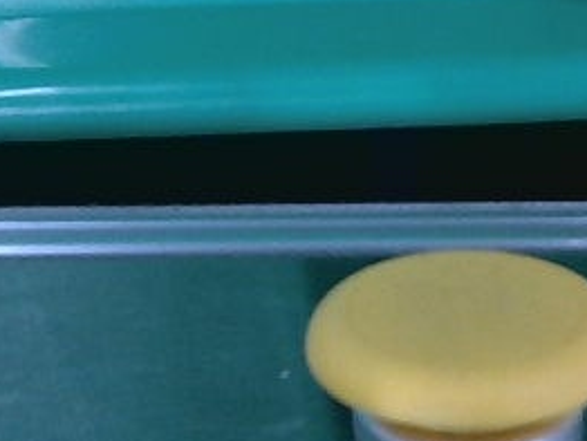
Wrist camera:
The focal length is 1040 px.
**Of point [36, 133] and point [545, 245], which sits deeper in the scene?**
Depth comparison of point [36, 133] and point [545, 245]: the farther is point [36, 133].

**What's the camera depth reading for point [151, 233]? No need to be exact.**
The range from the camera to point [151, 233] is 155 millimeters.

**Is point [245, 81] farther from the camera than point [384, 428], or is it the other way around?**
Of point [245, 81] and point [384, 428], the more remote from the camera is point [245, 81].

